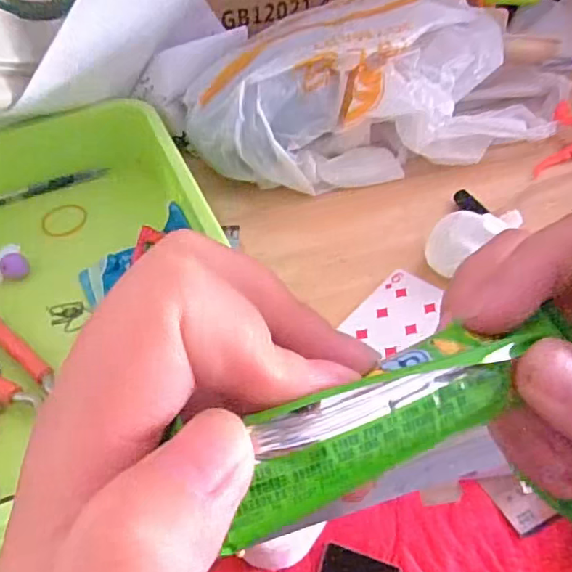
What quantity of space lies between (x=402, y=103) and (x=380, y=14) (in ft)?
0.263

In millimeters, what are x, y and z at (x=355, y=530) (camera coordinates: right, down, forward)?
(142, 504, 1138)

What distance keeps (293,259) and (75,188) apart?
0.223m

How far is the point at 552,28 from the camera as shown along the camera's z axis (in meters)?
0.629

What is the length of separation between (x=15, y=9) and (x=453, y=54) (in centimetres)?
37.1

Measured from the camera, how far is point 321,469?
0.113 meters

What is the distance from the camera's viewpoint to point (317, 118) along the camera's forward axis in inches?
18.35

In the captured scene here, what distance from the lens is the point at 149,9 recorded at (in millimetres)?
475

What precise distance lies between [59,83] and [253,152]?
17.0 centimetres

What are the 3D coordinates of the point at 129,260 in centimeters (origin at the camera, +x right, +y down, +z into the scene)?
(-12.8, -2.1, 44.4)

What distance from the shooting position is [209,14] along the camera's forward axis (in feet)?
1.737

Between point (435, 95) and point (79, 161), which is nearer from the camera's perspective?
point (435, 95)

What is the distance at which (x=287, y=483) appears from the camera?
11.0 centimetres

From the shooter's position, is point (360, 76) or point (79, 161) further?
point (79, 161)

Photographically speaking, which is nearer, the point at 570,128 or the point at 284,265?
the point at 284,265

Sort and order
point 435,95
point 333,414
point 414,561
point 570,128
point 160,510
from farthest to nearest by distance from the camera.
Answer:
1. point 414,561
2. point 570,128
3. point 435,95
4. point 333,414
5. point 160,510

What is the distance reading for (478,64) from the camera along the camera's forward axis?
18.93 inches

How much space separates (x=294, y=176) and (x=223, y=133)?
0.234 ft

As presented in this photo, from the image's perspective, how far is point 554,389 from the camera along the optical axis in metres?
0.134

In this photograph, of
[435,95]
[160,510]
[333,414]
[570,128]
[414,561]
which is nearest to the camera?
[160,510]

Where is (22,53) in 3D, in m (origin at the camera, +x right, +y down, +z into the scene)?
(-0.215, -0.190, 0.440)

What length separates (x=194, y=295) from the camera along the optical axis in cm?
10.2

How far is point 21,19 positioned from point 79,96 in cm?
7.4
